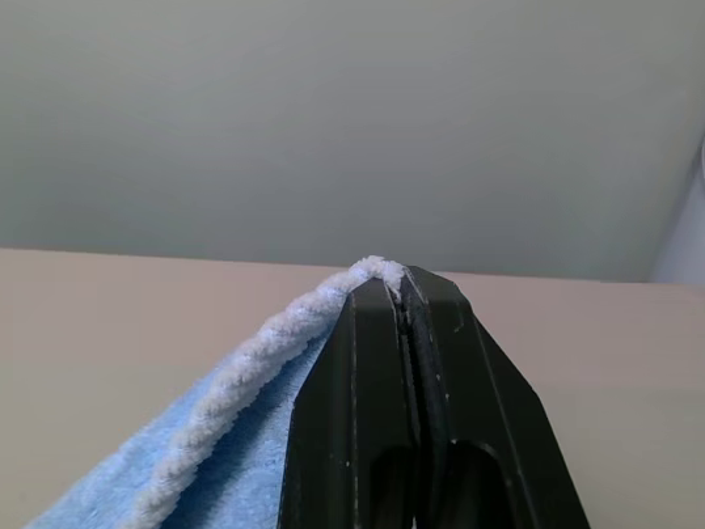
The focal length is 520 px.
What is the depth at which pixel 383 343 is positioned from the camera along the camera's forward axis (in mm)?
73

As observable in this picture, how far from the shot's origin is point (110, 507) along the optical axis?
0.281 ft

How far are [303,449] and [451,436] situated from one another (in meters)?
0.018

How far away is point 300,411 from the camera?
6.7 centimetres

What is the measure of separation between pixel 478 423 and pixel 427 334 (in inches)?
0.62

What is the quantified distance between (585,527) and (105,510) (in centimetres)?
7.4

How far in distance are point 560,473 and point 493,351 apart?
1.8cm

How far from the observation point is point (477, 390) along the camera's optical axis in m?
0.066

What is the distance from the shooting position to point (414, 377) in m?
0.072

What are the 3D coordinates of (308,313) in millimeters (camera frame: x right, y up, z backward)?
(-8, -9, -93)

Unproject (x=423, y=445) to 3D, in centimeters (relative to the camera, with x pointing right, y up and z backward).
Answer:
(0.9, -2.3, -6.5)

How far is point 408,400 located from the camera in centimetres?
6.8

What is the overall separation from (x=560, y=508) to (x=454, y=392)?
1.7 cm

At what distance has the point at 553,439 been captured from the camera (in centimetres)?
6.3

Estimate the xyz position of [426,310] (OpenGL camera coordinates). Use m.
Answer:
(0.011, -0.007, -0.078)

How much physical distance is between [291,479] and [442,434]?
18 millimetres

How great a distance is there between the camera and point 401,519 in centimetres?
6.3

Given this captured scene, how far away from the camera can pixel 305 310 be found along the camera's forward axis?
0.307 ft
